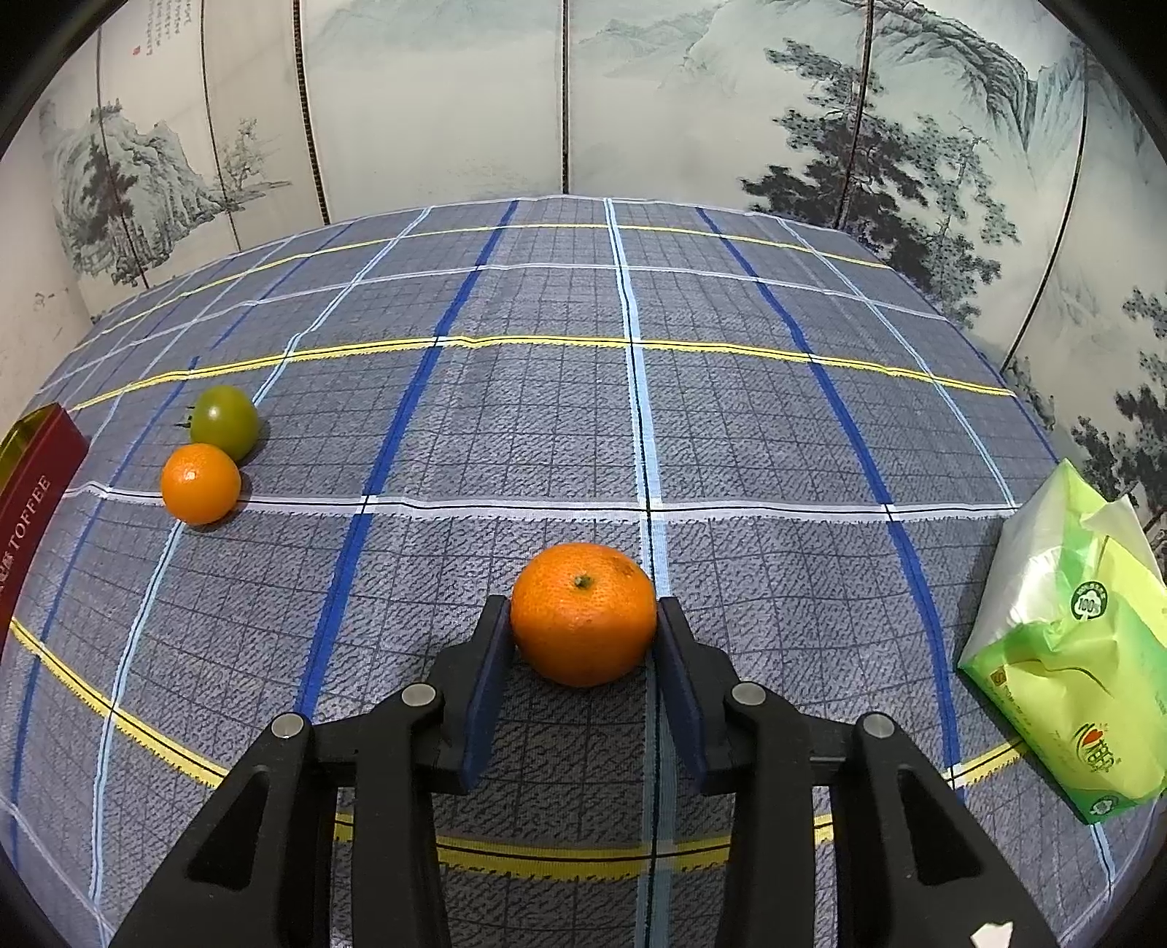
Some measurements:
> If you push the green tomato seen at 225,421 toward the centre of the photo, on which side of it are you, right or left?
Left
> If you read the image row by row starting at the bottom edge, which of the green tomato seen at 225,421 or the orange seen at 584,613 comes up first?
The orange
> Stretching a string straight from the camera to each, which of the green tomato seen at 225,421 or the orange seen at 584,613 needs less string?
The orange
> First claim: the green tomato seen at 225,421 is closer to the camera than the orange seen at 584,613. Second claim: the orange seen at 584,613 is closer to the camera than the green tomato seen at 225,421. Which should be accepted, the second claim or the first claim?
The second claim
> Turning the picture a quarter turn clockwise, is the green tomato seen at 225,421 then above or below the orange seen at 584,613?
Above
